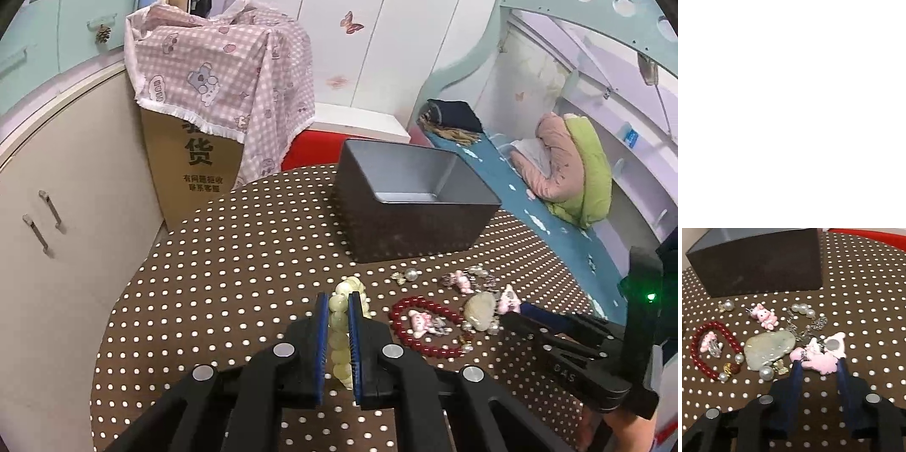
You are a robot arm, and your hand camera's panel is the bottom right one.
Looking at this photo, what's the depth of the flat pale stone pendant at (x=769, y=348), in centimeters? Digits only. 13.4
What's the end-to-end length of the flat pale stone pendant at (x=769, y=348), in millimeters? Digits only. 43
